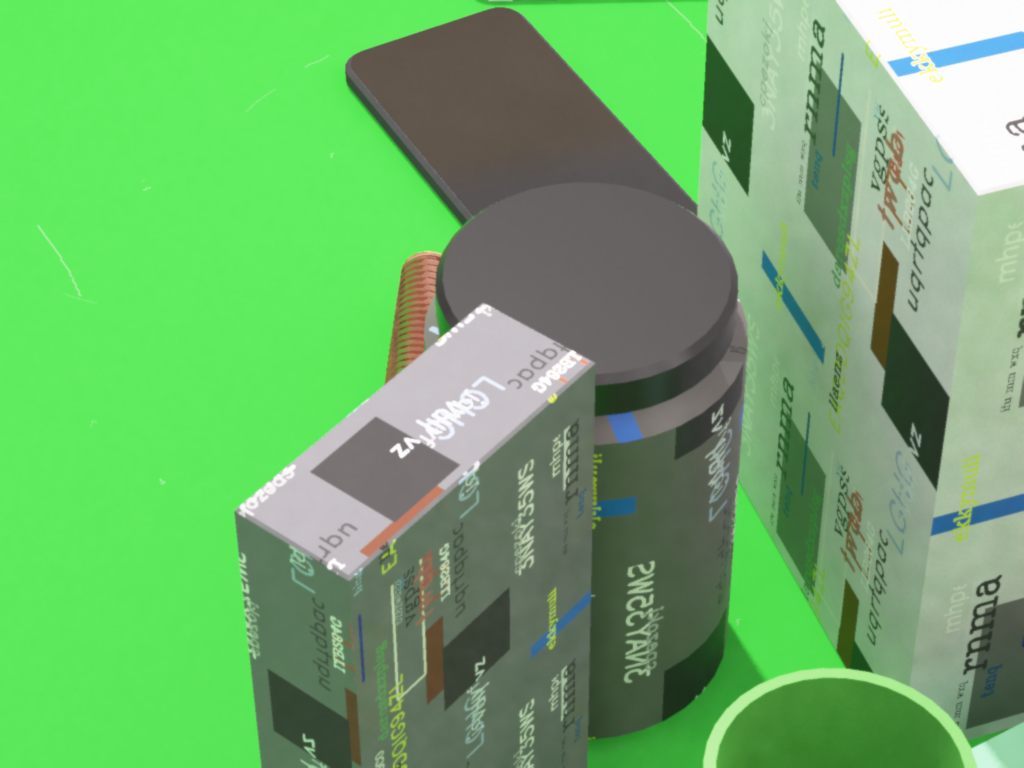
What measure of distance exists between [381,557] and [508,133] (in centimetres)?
38.5

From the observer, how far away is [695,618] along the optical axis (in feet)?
2.620

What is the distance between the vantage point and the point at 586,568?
74.1cm

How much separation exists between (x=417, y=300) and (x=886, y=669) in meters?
0.210

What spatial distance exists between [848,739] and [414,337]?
249 millimetres

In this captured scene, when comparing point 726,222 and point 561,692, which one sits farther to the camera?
point 726,222

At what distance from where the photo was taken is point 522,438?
67.9cm

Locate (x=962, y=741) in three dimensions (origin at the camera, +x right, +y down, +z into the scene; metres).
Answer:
(0.109, 0.086, 0.688)

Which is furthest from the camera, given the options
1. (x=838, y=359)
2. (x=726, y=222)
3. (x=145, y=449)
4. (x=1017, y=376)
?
(x=145, y=449)

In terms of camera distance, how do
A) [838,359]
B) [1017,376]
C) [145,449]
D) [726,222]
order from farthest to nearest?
[145,449]
[726,222]
[838,359]
[1017,376]

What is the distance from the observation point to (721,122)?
831mm

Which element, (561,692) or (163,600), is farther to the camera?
(163,600)

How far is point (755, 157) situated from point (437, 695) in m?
0.198

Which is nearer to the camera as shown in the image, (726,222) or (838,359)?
(838,359)

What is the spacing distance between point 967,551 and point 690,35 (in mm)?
356

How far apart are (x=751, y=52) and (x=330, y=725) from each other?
0.764 feet

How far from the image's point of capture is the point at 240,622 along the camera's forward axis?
85.6 cm

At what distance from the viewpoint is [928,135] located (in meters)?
0.689

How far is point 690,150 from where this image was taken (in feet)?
3.333

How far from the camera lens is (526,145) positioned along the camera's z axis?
1.005 meters

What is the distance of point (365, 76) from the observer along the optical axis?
1.035 meters

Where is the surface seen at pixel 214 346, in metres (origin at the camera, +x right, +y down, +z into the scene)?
(-0.099, -0.012, 0.943)

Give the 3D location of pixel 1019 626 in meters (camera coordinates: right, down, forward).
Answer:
(0.141, 0.067, 0.791)
